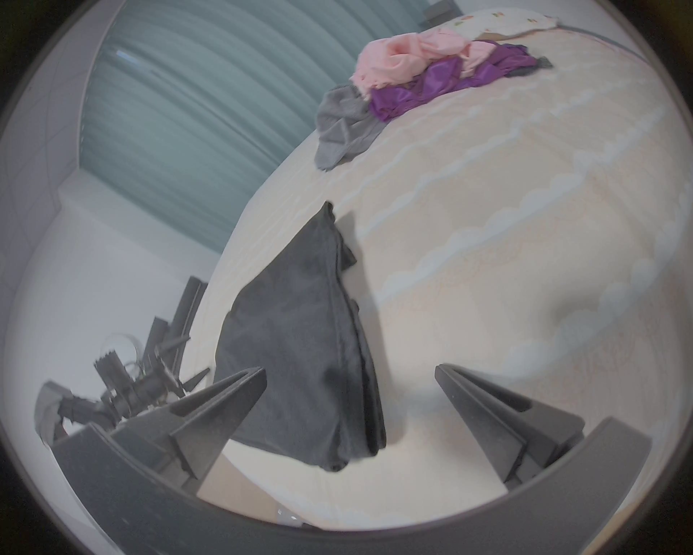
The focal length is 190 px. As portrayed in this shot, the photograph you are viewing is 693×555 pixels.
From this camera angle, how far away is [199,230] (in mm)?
1978

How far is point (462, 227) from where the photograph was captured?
11.2cm

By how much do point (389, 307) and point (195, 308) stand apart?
8.530 ft

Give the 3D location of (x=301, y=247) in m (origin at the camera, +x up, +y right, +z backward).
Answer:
(0.034, -0.050, -0.207)

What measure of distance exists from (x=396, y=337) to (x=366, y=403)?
0.04 m

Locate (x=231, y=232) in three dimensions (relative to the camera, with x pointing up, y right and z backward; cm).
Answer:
(55.9, -141.2, -205.5)

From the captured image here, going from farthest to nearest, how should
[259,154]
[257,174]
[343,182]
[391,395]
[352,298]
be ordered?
[257,174]
[259,154]
[343,182]
[352,298]
[391,395]

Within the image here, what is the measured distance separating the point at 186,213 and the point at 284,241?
93.89 inches

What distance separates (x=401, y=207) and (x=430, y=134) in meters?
0.12

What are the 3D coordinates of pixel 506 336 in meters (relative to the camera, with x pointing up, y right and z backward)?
(-0.028, 0.078, -0.072)

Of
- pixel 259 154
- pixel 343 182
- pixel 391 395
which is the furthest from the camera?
pixel 259 154

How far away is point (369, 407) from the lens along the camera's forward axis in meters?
0.10

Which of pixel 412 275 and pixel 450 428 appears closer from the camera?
pixel 450 428

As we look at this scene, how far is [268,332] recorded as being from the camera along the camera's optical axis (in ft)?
0.62

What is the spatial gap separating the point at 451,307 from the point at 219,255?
290.7cm

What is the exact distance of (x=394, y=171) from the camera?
19.2 cm

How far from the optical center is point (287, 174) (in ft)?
2.22

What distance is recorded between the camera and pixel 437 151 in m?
0.16

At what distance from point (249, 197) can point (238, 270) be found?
5.262 feet

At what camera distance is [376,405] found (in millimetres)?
95

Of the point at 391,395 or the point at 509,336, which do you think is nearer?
the point at 509,336

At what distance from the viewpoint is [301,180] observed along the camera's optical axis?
1.468 feet

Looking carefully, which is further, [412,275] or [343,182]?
[343,182]
